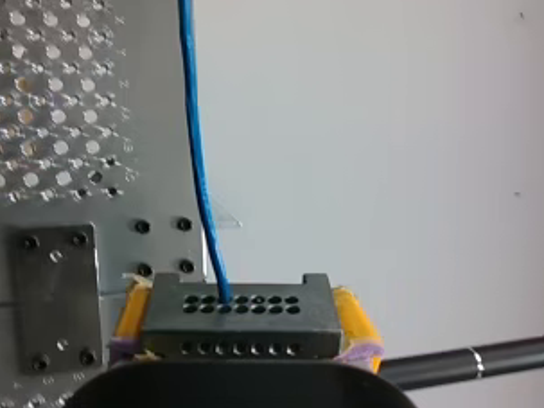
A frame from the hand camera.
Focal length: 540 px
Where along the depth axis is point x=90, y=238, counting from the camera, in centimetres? 35.3
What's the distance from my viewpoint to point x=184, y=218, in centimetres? 37.7
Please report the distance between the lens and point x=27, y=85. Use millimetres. 338
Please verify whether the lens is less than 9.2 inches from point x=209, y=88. no
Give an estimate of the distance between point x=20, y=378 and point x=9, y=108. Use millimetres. 177
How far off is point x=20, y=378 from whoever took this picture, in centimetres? 34.9
